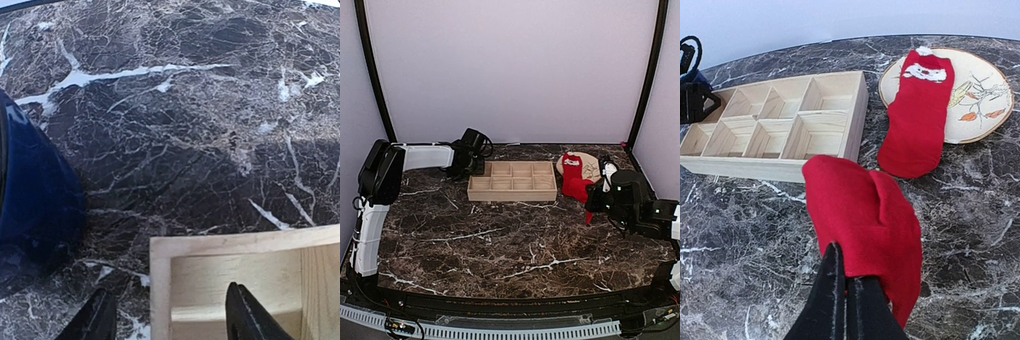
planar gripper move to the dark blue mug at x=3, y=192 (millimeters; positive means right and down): (-42, -51)
